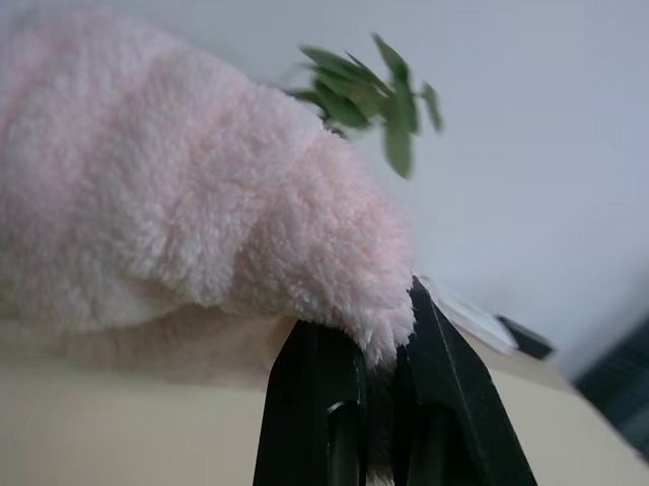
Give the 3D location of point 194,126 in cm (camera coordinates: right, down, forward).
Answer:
(-2.2, -2.0, 6.6)

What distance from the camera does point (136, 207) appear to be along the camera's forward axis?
6.2 centimetres

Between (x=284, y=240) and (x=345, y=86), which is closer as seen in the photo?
(x=284, y=240)

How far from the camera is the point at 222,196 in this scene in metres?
0.06

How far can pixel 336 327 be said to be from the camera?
6.4 cm

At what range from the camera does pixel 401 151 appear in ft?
1.42

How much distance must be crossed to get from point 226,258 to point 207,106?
26 millimetres

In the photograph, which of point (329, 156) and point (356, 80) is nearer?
point (329, 156)

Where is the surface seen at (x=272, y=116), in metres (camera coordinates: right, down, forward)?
(-0.009, -0.023, 0.069)

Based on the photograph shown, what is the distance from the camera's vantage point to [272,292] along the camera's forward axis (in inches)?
2.55

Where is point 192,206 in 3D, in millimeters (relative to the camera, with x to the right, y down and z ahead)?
(-21, -6, 64)

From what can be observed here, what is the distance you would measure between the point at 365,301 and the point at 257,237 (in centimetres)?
2.0

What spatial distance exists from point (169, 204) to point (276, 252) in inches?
0.73

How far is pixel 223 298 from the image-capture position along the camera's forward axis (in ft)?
0.22

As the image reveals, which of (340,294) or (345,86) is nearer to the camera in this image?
(340,294)

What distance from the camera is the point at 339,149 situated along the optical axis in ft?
0.23

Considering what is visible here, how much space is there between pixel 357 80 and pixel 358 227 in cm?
35.6

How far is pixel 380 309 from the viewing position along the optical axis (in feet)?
0.21

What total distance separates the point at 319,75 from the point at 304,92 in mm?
24

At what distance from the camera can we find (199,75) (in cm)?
6.9
